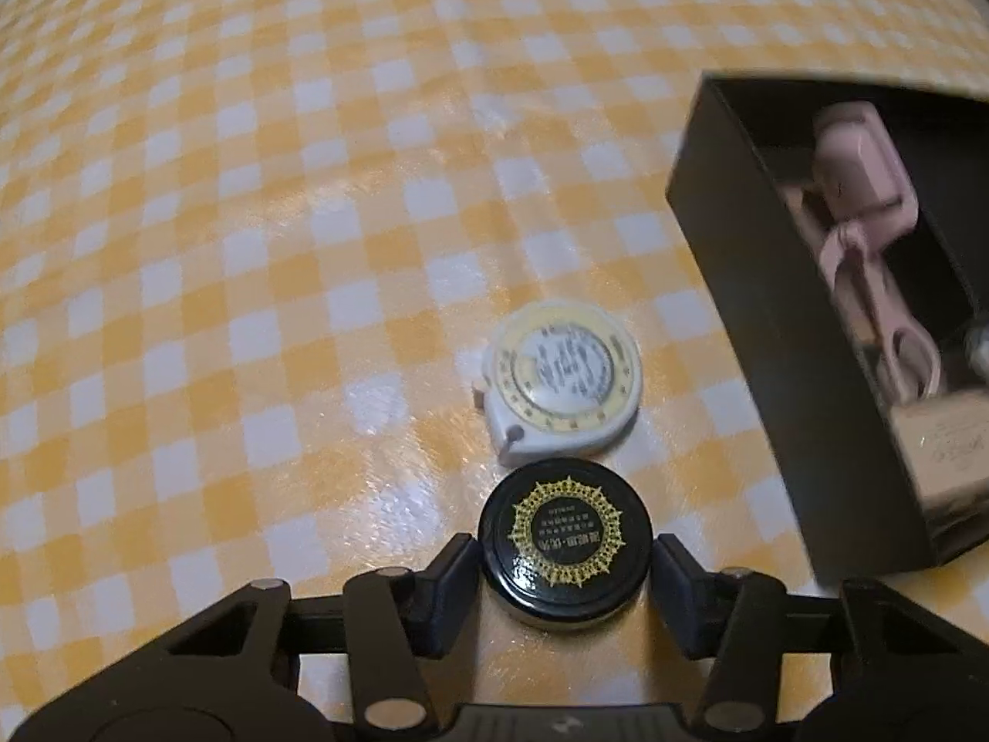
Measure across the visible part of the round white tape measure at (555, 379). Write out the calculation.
Actual size ~ 5.3 cm
Opposite edges: (475, 392), (641, 367)
Size in the image = sqrt((641 - 475)**2 + (392 - 367)**2) = 168 px
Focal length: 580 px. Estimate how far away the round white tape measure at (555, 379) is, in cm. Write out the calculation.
Distance from the camera = focal length * actual size / size in the image = 580 * 5.3 / 168 = 18.3 cm
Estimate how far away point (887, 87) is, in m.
0.19
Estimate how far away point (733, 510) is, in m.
0.19
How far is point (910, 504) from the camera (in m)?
0.13
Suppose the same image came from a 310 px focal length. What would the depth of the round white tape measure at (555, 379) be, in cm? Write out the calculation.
Distance from the camera = focal length * actual size / size in the image = 310 * 5.3 / 168 = 9.8 cm
